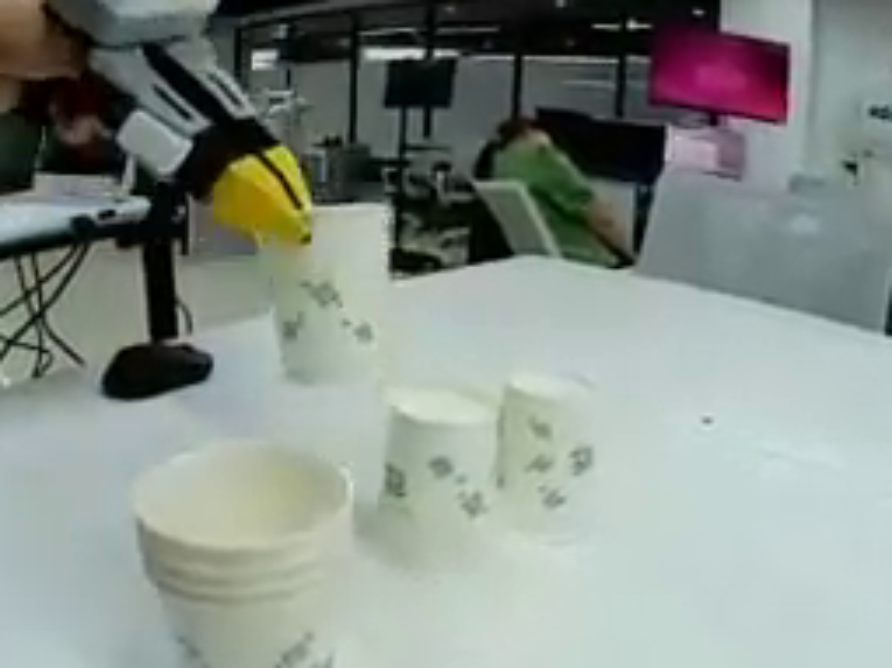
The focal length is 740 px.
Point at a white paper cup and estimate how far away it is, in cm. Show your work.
Pixel: (439, 456)
Endpoints: (388, 471), (492, 484)
Size in the image = √((492 - 388)² + (484 - 471)²) = 105 px
True size ≈ 5.3 cm
Distance from the camera = focal length × true size / size in the image = 740 × 5.3 / 105 = 37.4 cm
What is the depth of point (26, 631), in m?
0.32
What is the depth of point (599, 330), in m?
0.85
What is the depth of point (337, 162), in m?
5.18
